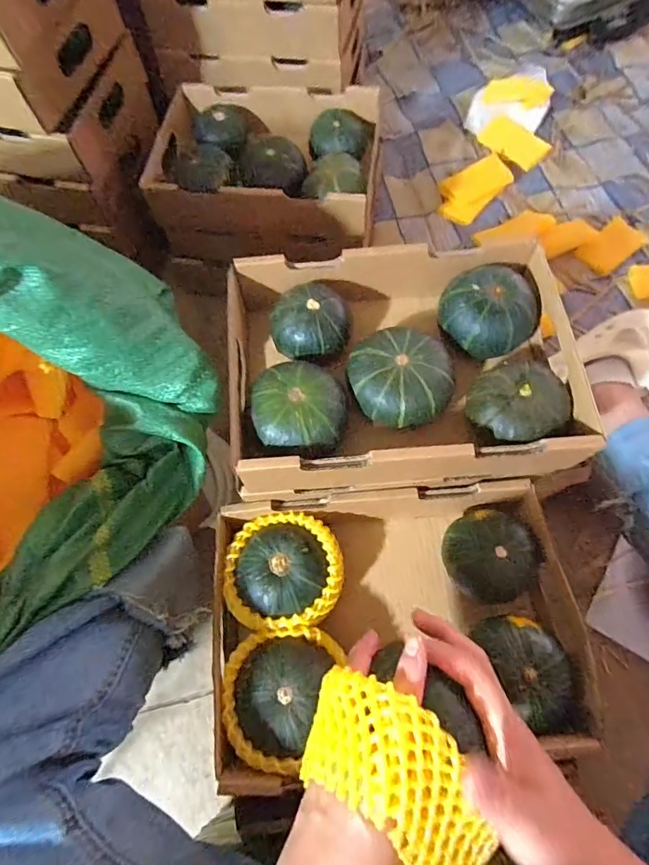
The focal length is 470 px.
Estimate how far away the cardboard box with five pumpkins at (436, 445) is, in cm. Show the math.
Edge pixels: (227, 380), (578, 352)
True size ≈ 34.7 cm
Size in pixels = √((578 - 227)² + (380 - 352)²) = 352 px
Depth = focal length × true size / size in pixels = 470 × 34.7 / 352 = 46.3 cm
